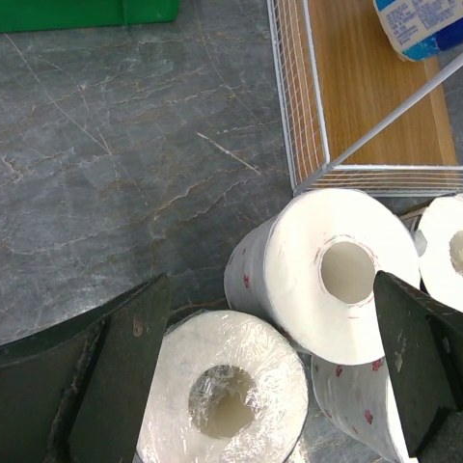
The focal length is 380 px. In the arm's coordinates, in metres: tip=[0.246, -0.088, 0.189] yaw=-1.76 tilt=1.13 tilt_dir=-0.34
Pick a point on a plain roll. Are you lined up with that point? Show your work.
Plain roll: at (301, 272)
Spot straight below the gripper: (210, 300)
Error right in the picture ≈ 0.039 m
Error up in the picture ≈ 0.011 m
Picture right, in the arm's axes = (cos(yaw), sin(yaw)) = (cos(-1.76), sin(-1.76)) = (-0.188, -0.982)
Picture up, in the arm's axes = (-sin(yaw), cos(yaw)) = (0.982, -0.188)
Move = error right * picture right + error up * picture up = 0.039 * (-0.188, -0.982) + 0.011 * (0.982, -0.188) = (0.003, -0.040) m
New position = tip + move = (0.246, -0.088) + (0.003, -0.040) = (0.249, -0.128) m
Length of the move = sqrt(0.003^2 + (-0.040)^2) = 0.040 m
Lined up (within 0.02 m)? 0.040 >= 0.02, so no
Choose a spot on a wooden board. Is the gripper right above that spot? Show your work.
Wooden board: at (365, 81)
Spot straight below the gripper: (210, 300)
Error right in the picture ≈ 0.150 m
Error up in the picture ≈ 0.226 m
Picture right, in the arm's axes = (cos(yaw), sin(yaw)) = (cos(-1.76), sin(-1.76)) = (-0.188, -0.982)
Picture up, in the arm's axes = (-sin(yaw), cos(yaw)) = (0.982, -0.188)
Move = error right * picture right + error up * picture up = 0.150 * (-0.188, -0.982) + 0.226 * (0.982, -0.188) = (0.194, -0.190) m
New position = tip + move = (0.246, -0.088) + (0.194, -0.190) = (0.440, -0.278) m
Length of the move = sqrt(0.194^2 + (-0.190)^2) = 0.272 m
Lined up (within 0.02 m)? 0.272 >= 0.02, so no
